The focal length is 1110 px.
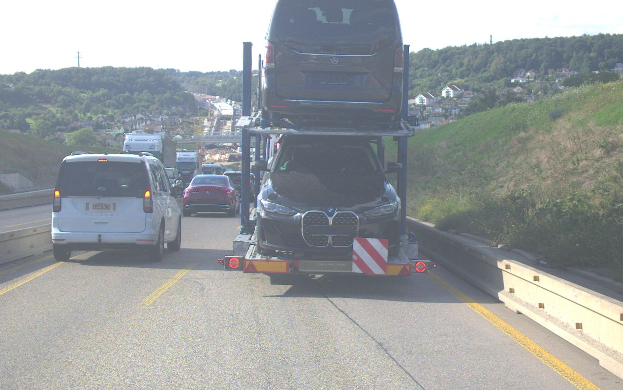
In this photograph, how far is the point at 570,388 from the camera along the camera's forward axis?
7850 mm

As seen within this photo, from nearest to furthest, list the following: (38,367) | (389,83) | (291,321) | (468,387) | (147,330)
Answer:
(468,387) < (38,367) < (147,330) < (291,321) < (389,83)

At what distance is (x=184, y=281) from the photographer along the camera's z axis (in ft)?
50.8

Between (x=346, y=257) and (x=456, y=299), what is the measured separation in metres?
2.13

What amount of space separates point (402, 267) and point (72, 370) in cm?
560

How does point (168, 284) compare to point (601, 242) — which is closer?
point (168, 284)

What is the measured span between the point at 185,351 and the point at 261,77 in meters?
8.14

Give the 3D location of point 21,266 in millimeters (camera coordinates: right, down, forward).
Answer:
(-4572, 1189, 17649)

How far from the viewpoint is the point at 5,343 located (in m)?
9.80

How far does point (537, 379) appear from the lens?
8247 mm

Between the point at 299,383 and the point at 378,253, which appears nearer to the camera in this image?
the point at 299,383

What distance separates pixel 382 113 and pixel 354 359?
5.58 m

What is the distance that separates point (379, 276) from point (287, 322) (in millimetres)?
2259

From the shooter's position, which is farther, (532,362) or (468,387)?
(532,362)

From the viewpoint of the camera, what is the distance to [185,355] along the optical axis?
9261 millimetres

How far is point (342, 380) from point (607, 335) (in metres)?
2.36

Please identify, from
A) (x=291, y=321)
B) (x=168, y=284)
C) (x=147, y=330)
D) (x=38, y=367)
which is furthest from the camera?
(x=168, y=284)

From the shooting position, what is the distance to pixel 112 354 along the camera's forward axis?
926 centimetres

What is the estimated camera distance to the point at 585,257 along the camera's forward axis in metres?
16.9

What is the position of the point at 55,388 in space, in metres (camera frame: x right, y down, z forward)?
(-1.79, 1.38, 7.83)

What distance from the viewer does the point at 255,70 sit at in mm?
16757

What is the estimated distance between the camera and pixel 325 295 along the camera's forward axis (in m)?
13.8

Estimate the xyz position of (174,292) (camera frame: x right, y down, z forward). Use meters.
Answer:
(-1.70, 1.28, 14.04)
